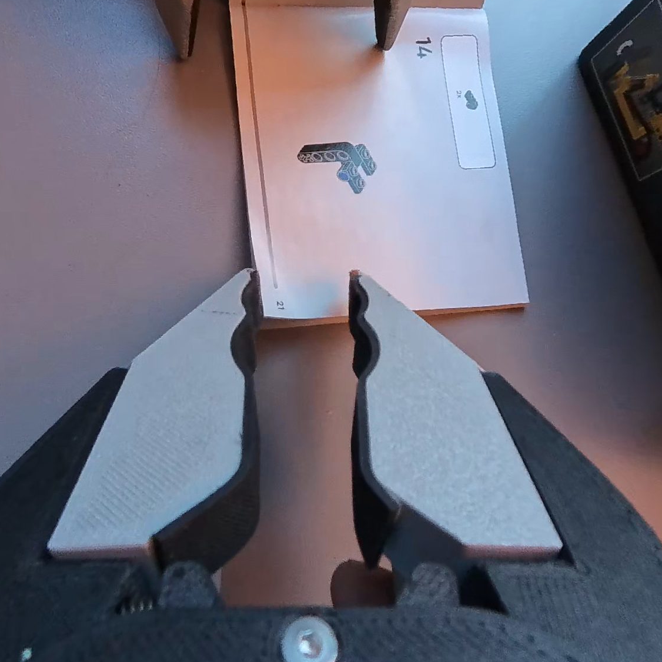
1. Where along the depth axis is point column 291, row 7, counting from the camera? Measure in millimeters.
177 mm, roughly.
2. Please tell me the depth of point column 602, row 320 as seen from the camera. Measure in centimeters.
It's roughly 18.8 cm from the lens.
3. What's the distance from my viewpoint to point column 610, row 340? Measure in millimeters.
Looks like 188 mm.
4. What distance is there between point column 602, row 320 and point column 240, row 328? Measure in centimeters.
approx 15.0 cm
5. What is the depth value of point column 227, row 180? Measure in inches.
The camera is 6.6 in from point column 227, row 180.
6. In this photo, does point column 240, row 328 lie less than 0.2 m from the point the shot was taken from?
Yes
